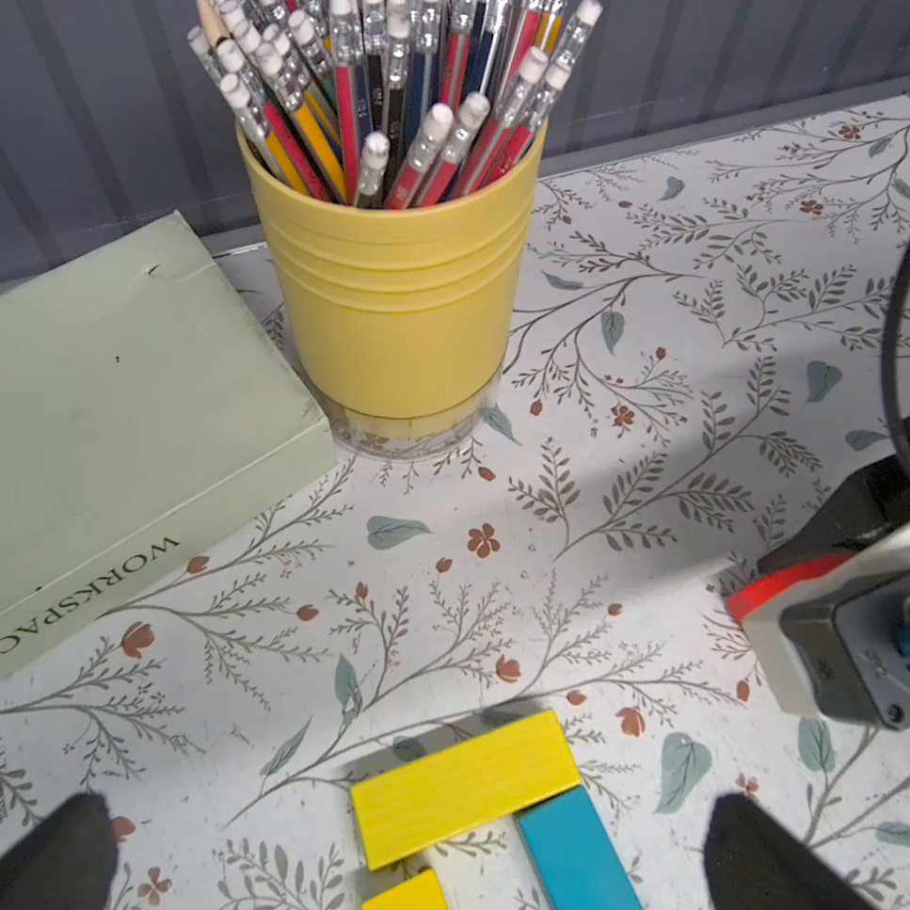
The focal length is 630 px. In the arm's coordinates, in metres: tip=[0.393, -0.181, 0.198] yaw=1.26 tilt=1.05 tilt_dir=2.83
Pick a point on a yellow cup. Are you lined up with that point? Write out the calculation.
Yellow cup: at (391, 293)
Where the gripper would land, going straight down: (411, 875)
Error right in the picture ≈ -0.005 m
Error up in the picture ≈ 0.169 m
Picture right, in the arm's axes = (cos(yaw), sin(yaw)) = (cos(1.26), sin(1.26)) = (0.306, 0.952)
Picture up, in the arm's axes = (-sin(yaw), cos(yaw)) = (-0.952, 0.306)
Move = error right * picture right + error up * picture up = -0.005 * (0.306, 0.952) + 0.169 * (-0.952, 0.306) = (-0.162, 0.047) m
New position = tip + move = (0.393, -0.181) + (-0.162, 0.047) = (0.231, -0.134) m
Length of the move = sqrt((-0.162)^2 + 0.047^2) = 0.169 m
Lined up (within 0.02 m)? 0.169 >= 0.02, so no
